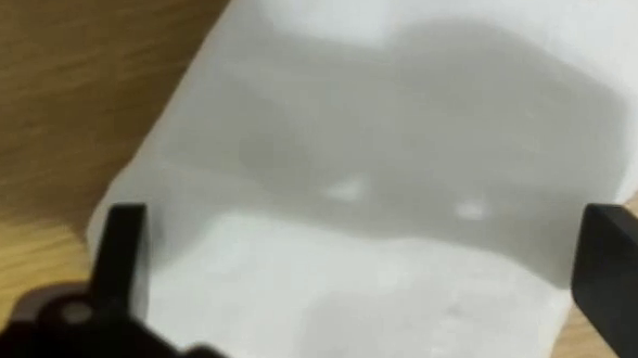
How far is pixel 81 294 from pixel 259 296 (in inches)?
2.80

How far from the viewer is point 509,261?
0.194 meters

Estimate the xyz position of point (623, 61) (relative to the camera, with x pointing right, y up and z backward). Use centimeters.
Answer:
(6.4, 2.5, -17.9)

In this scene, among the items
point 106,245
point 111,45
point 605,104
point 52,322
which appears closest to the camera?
point 52,322

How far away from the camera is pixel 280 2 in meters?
0.160

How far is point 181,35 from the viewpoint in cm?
16.2

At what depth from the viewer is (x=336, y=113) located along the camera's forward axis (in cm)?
17.1

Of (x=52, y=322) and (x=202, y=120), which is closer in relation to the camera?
(x=52, y=322)

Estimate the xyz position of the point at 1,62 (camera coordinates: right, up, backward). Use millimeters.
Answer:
(-66, 24, -157)

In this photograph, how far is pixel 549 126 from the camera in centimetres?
18.1

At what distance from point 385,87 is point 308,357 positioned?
0.067 metres

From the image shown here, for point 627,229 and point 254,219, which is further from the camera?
point 254,219

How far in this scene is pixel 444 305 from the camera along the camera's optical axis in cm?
19.4

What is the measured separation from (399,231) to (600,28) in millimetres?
60

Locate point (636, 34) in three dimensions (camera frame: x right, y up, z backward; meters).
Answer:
(0.066, 0.031, -0.178)

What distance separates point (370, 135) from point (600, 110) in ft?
0.164

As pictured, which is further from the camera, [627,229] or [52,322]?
[627,229]

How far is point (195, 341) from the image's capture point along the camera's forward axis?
18.4cm

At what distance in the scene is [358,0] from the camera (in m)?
0.163

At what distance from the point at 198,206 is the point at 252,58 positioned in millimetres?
35

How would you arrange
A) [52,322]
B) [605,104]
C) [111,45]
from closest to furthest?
[52,322], [111,45], [605,104]

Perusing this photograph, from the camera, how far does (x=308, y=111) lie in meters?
0.170

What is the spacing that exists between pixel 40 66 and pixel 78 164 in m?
0.023
